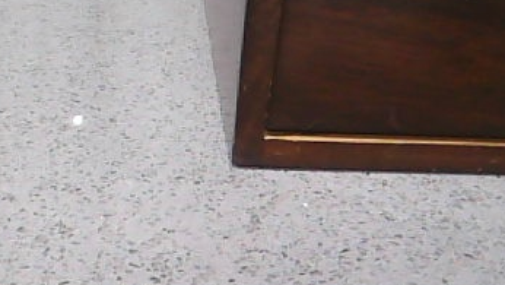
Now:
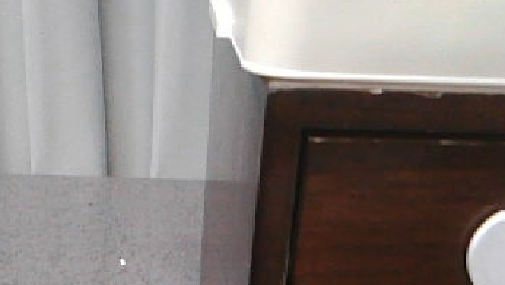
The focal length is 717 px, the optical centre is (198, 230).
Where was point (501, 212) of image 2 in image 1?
out of view
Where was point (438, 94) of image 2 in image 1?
out of view
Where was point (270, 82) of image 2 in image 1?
out of view
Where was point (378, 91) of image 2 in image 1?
out of view
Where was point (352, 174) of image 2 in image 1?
out of view
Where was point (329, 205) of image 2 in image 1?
out of view
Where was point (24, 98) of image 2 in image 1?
out of view
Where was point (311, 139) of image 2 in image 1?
out of view
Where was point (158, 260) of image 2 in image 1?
out of view
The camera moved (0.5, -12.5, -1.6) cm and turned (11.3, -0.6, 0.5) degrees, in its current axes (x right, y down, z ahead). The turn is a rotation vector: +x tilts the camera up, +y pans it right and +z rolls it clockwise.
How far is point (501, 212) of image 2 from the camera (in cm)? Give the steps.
Match in image 1: out of view, so can't triangulate
Estimated depth ≈ 23.3 cm
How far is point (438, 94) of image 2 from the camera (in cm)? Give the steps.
Match in image 1: out of view, so can't triangulate
Estimated depth ≈ 22.0 cm
